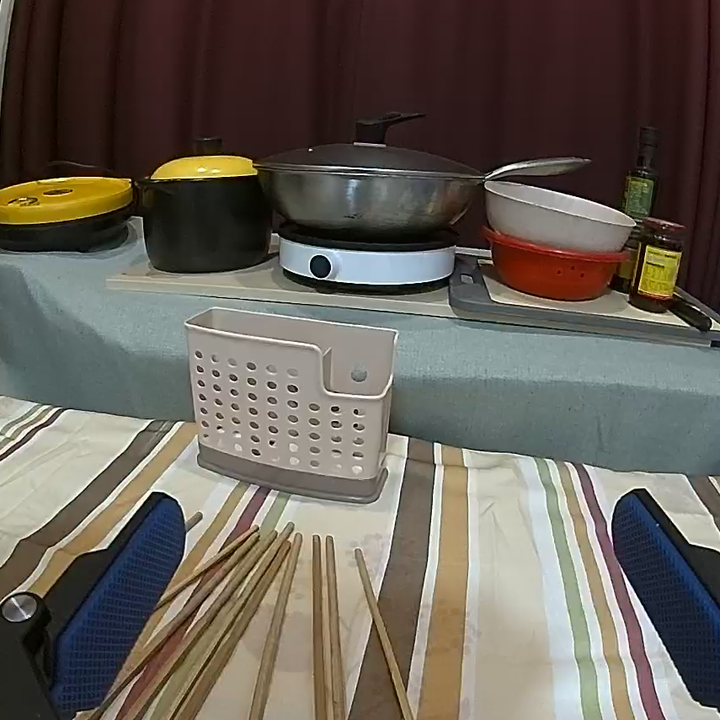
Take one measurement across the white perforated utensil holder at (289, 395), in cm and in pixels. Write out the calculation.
Actual span ~ 15.9 cm
Edge pixels: (274, 487), (296, 317)
Span in the image = sqrt((296 - 274)**2 + (487 - 317)**2) = 171 px
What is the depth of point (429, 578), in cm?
36.8
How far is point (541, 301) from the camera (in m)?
0.672
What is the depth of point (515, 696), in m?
0.264
